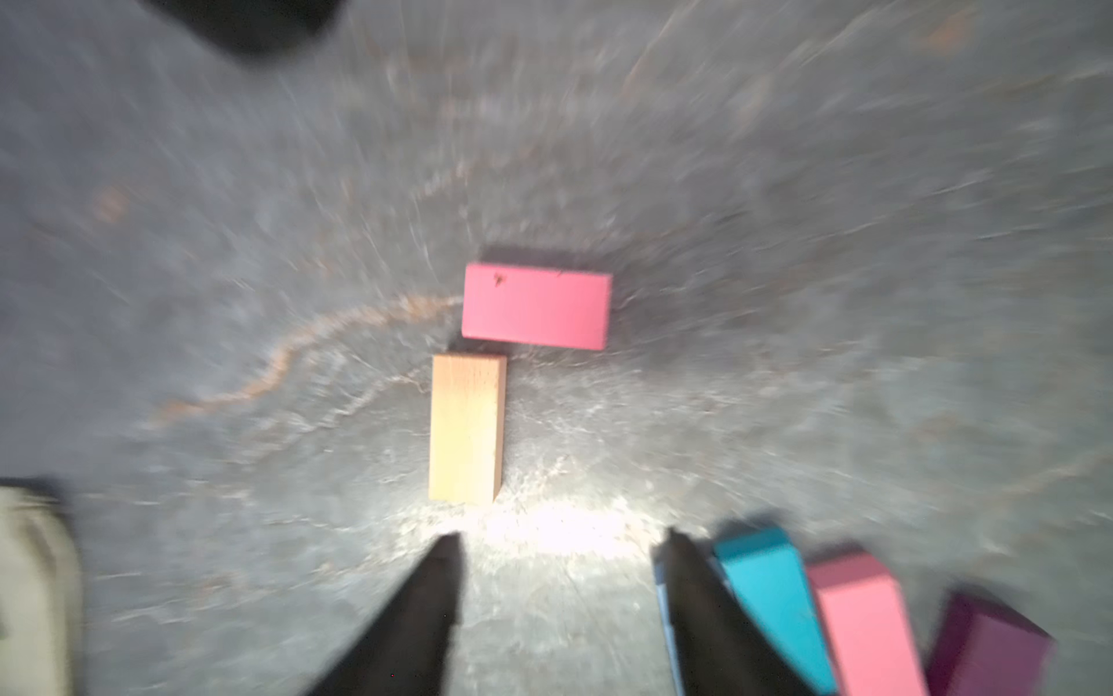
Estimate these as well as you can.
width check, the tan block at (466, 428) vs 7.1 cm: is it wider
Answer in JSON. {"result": false}
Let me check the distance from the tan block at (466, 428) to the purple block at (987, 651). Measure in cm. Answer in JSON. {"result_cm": 22}
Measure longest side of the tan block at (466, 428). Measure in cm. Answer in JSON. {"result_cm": 6}
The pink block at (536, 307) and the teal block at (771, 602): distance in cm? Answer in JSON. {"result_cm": 15}
